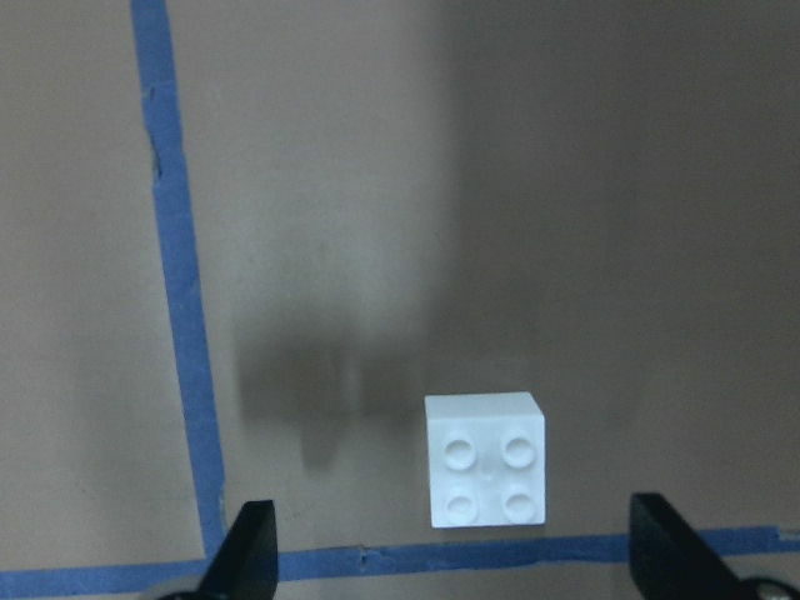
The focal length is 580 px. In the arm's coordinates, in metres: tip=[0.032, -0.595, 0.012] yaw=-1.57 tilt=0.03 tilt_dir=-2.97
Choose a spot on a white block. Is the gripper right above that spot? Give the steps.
White block: at (484, 436)
Where the gripper would land: (448, 510)
Error right in the image ≈ 0.010 m
Error up in the image ≈ 0.020 m
Image right, in the arm's axes = (cos(yaw), sin(yaw)) = (cos(-1.57), sin(-1.57)) = (0.001, -1.000)
Image up, in the arm's axes = (-sin(yaw), cos(yaw)) = (1.000, 0.001)
Move = error right × image right + error up × image up = 0.010 × (0.001, -1.000) + 0.020 × (1.000, 0.001) = (0.020, -0.010) m
Goal = tip + move = (0.032, -0.595) + (0.020, -0.010) = (0.052, -0.605) m
Distance to move = √(0.020² + (-0.010)²) = 0.022 m
Lined up (within 0.02 m)? 0.022 ≥ 0.02, so no
